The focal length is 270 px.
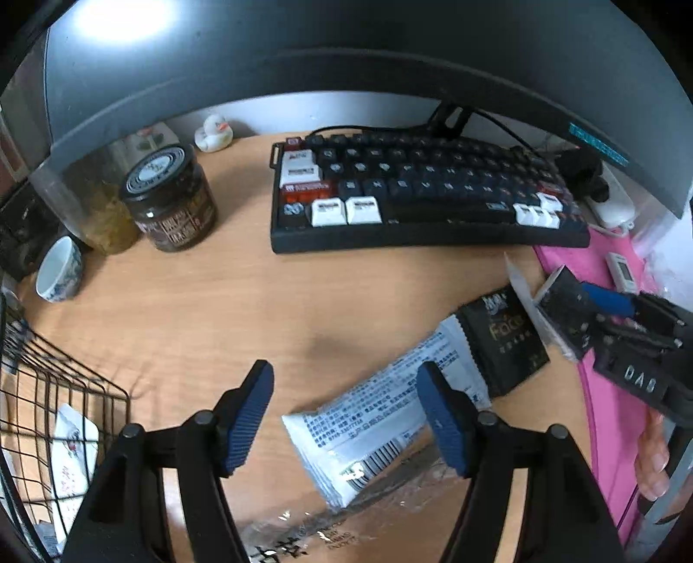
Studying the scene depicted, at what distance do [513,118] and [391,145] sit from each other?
0.448 feet

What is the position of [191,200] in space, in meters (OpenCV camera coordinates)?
(-0.105, -0.065, 0.154)

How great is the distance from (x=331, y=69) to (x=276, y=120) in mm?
233

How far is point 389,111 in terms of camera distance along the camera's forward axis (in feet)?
0.79

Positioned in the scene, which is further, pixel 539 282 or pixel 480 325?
pixel 539 282

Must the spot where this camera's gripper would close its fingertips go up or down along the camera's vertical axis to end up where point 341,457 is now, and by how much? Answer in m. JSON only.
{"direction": "down", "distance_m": 0.039}

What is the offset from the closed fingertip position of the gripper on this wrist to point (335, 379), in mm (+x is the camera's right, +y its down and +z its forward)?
(-4, 12, 14)

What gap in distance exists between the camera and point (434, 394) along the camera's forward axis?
94 mm

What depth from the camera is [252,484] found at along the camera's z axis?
11.3 cm

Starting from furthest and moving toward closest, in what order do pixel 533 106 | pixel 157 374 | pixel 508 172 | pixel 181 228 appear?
1. pixel 508 172
2. pixel 181 228
3. pixel 157 374
4. pixel 533 106

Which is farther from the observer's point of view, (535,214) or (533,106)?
(535,214)

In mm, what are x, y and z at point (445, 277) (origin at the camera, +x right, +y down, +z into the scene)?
(72, -12, 177)

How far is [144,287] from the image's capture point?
0.16 meters

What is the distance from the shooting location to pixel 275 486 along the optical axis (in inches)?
4.49

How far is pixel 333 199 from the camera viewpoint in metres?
0.17

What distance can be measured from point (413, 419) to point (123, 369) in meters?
0.19

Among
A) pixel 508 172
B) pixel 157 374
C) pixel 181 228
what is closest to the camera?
pixel 157 374

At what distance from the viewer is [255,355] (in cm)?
14.8

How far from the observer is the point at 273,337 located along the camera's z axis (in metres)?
0.15

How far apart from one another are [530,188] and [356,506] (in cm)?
28.2

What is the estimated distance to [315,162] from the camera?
0.610ft

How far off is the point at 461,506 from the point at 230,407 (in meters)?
0.14

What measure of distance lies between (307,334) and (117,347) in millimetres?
147

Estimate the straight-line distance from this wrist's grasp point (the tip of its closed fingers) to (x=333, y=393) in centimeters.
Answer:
2.3

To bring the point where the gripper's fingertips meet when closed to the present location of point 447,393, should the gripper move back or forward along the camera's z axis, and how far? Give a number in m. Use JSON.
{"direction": "back", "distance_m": 0.042}

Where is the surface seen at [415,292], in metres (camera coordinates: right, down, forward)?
(0.047, -0.001, 0.170)

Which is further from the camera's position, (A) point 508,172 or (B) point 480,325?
(A) point 508,172
